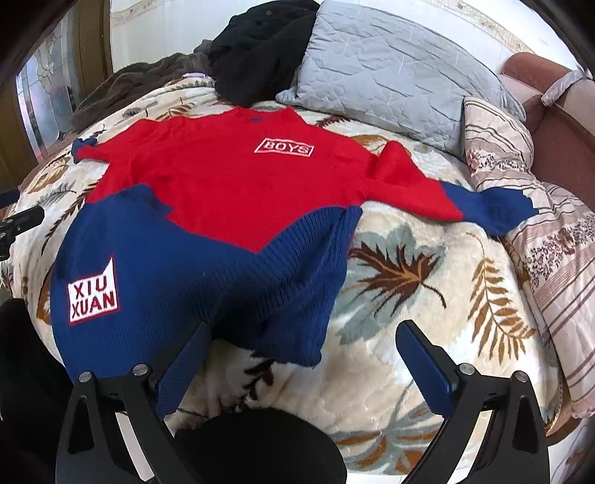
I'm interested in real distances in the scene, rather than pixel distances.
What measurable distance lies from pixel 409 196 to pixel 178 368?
27.5cm

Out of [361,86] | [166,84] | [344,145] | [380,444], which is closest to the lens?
[380,444]

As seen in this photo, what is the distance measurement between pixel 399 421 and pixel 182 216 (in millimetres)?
286

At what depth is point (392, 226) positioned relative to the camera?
0.751 ft

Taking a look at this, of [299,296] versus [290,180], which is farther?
[290,180]

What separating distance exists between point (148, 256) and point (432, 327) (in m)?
0.245

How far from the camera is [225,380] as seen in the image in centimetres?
15.4

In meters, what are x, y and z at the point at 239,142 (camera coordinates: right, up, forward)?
(-0.098, 0.175, 0.320)

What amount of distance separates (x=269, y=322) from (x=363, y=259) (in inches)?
4.25

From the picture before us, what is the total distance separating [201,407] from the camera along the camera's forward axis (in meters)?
0.146

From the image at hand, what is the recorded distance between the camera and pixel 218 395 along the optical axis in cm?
15.1

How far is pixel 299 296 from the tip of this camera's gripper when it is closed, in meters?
0.014

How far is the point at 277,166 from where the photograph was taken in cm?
28.7

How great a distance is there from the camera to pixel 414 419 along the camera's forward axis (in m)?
0.138

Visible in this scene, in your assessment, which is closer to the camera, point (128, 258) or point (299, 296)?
point (299, 296)

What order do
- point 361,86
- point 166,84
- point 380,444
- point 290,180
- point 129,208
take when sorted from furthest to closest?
point 166,84, point 361,86, point 290,180, point 129,208, point 380,444

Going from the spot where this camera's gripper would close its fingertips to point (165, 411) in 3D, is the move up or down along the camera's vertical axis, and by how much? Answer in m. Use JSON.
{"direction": "down", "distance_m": 0.018}

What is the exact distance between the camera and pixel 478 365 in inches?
6.03

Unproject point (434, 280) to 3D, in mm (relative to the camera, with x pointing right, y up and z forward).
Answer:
(133, -26, 200)

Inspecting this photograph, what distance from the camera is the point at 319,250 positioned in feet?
0.494

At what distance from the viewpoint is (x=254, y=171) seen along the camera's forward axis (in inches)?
10.92

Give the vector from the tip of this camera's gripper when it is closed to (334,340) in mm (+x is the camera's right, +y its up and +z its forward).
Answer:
(25, -31, 41)

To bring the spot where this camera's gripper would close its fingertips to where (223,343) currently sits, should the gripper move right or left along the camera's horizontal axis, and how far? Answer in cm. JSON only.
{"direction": "left", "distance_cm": 6.2}

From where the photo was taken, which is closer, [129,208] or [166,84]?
[129,208]

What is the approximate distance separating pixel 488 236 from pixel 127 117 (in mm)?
861

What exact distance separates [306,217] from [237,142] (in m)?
0.248

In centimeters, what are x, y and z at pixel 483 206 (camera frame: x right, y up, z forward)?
(30.6, 8.0, 28.8)
